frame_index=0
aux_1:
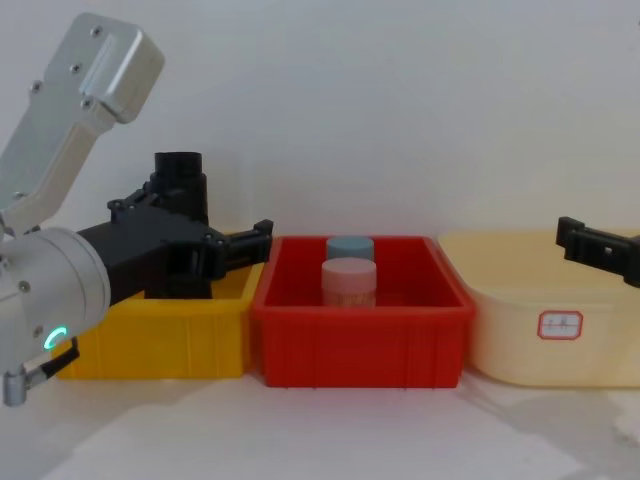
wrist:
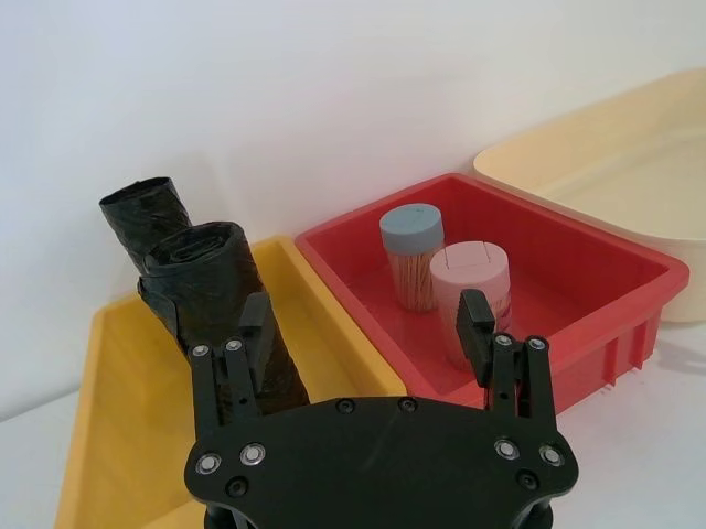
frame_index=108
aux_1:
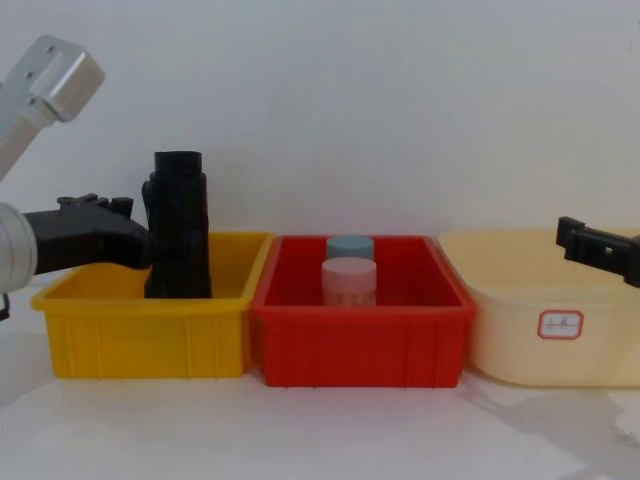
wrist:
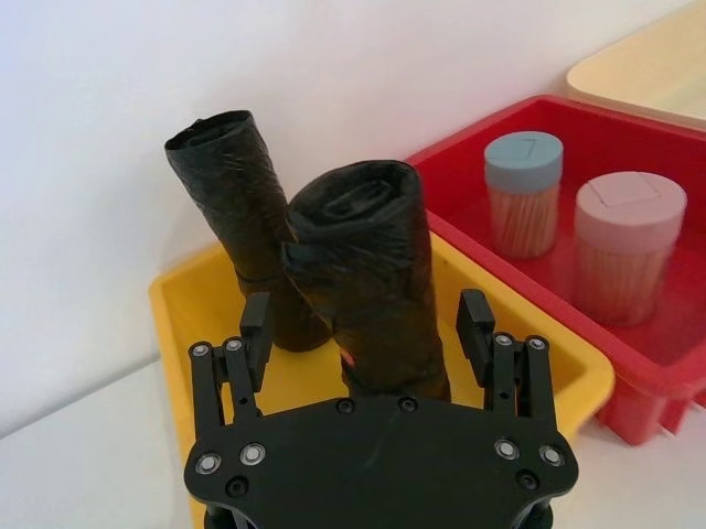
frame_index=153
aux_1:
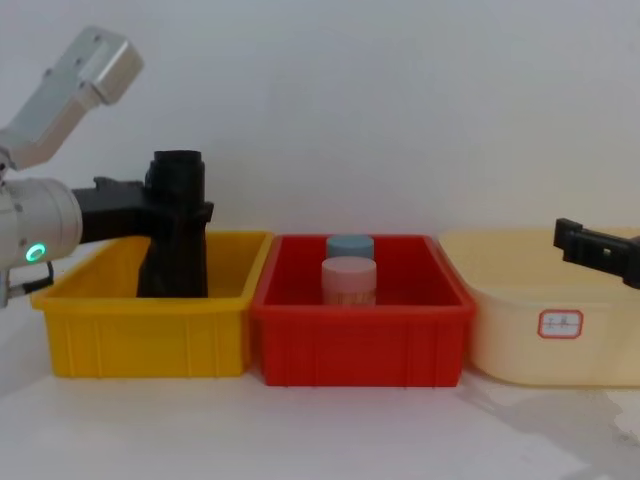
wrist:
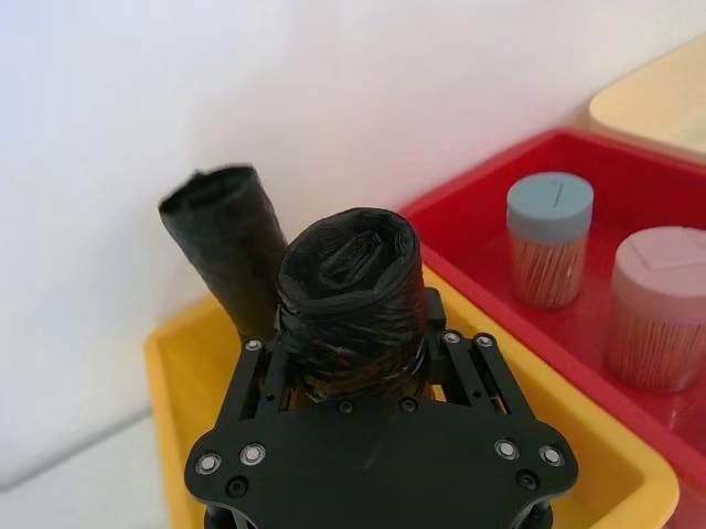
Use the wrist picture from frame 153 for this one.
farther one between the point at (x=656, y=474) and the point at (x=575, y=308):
The point at (x=575, y=308).
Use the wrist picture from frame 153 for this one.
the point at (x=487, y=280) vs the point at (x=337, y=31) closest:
The point at (x=337, y=31).
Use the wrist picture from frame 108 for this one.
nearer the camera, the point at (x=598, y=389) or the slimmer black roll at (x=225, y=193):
The point at (x=598, y=389).
